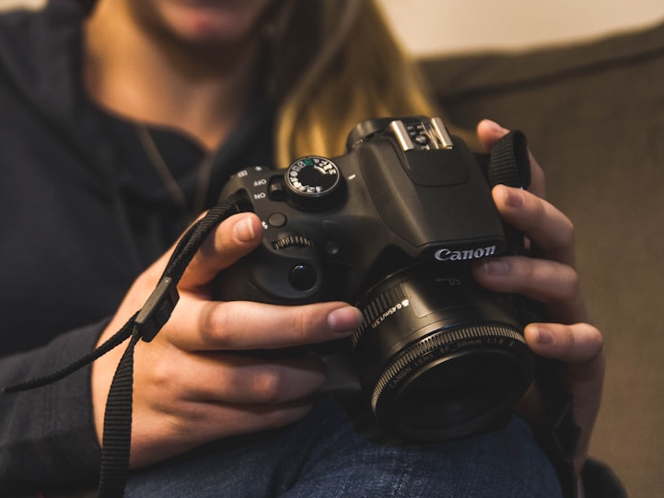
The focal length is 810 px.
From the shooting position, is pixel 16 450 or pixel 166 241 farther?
pixel 166 241

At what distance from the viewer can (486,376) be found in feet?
1.50

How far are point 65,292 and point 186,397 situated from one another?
9.8 inches

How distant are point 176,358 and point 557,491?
0.76ft

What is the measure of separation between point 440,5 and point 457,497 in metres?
0.83

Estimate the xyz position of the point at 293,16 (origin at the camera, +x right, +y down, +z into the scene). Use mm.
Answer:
(-42, -252, 876)

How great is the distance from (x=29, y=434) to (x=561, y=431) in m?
0.32

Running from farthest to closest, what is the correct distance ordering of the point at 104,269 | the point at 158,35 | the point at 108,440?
the point at 158,35 → the point at 104,269 → the point at 108,440

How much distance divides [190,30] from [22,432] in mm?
413

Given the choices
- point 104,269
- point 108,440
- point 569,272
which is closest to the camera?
point 108,440

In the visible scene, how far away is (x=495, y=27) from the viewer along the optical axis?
42.4 inches

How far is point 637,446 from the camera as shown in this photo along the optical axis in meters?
0.68

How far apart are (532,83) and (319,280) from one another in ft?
1.63

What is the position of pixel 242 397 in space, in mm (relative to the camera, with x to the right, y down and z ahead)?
(-48, 80, 434)

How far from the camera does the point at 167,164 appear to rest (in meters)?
0.75

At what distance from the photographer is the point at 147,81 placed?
803 millimetres

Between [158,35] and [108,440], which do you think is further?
[158,35]

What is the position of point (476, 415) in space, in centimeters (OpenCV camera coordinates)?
(8, 9, 46)

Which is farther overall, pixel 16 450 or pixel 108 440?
pixel 16 450

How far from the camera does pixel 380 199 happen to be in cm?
43

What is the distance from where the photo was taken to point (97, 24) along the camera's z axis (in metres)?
0.83

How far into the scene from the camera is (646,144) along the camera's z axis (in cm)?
73

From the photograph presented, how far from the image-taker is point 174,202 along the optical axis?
723 mm
